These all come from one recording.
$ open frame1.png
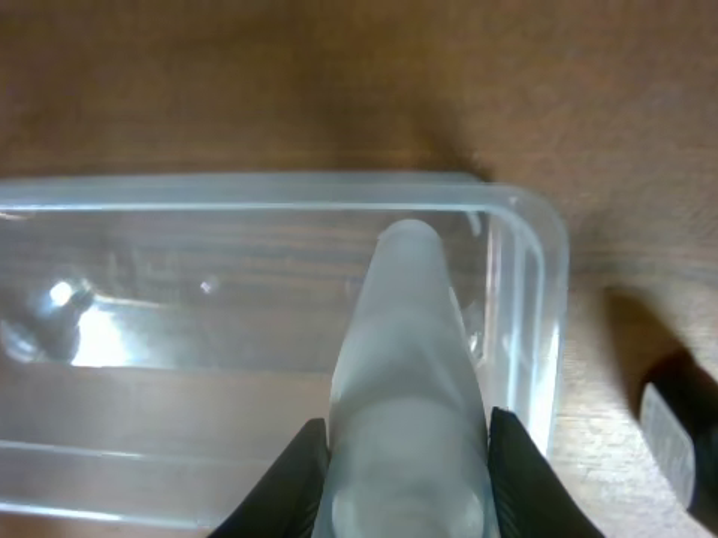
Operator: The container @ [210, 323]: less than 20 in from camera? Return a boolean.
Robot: True
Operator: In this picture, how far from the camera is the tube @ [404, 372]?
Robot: 4 in.
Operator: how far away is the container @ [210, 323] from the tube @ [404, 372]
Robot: 8 in.
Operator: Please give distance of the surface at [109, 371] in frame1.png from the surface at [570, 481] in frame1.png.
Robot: 11 in.
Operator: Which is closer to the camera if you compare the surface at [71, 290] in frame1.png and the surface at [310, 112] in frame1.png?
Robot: The surface at [310, 112] in frame1.png.
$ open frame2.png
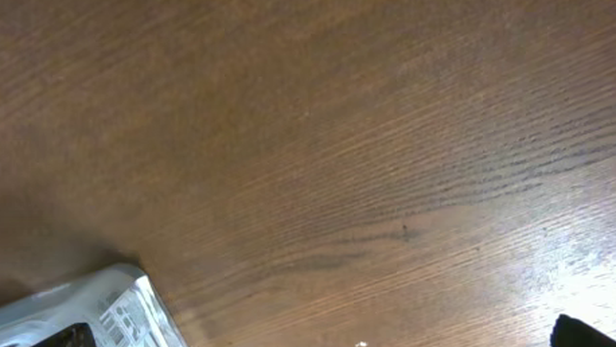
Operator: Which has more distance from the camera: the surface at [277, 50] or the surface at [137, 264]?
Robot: The surface at [137, 264].
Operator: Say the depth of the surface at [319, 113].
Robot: 10 in.
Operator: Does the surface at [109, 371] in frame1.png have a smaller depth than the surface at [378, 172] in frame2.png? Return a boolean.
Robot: False
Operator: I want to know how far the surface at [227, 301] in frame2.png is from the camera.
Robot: 12 in.
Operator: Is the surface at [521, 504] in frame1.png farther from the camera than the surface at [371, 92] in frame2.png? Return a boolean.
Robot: False
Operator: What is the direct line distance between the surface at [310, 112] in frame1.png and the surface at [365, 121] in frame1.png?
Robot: 1 in.
